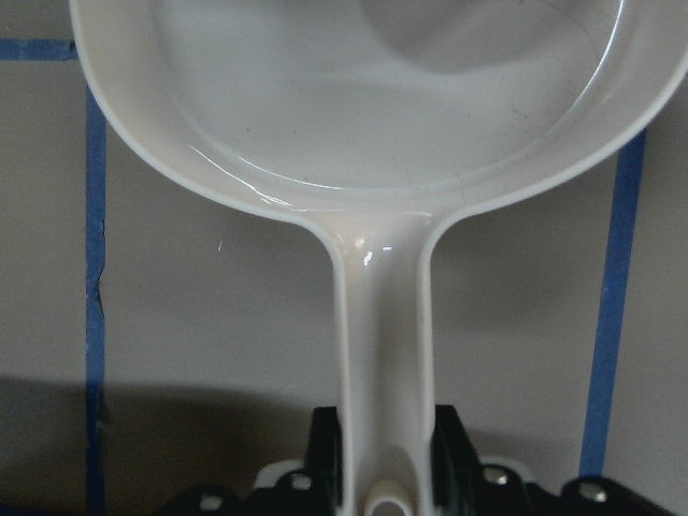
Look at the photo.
### What's the distance to the spot at <457, 496> from the camera position?
12.1 cm.

### The spot at <386, 335> — depth?
16.0 cm.

### Which is farther out, the spot at <383, 369> or the spot at <564, 363>?
The spot at <564, 363>.

### Can you measure the spot at <564, 363> to the spot at <92, 244>?
22.7 cm.

